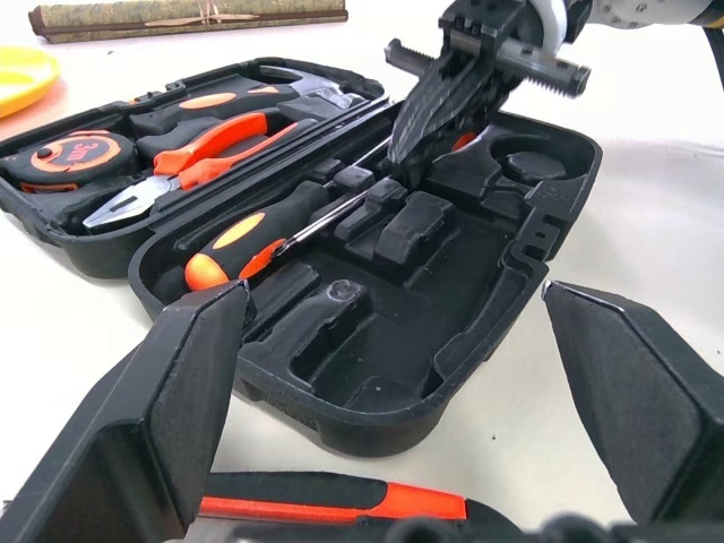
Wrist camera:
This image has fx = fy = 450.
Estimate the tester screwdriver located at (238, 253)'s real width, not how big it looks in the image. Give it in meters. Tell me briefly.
Maybe 0.019 metres.
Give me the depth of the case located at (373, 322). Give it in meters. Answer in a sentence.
The depth is 0.182 metres.
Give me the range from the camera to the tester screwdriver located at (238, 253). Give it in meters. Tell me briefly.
Roughly 0.189 metres.
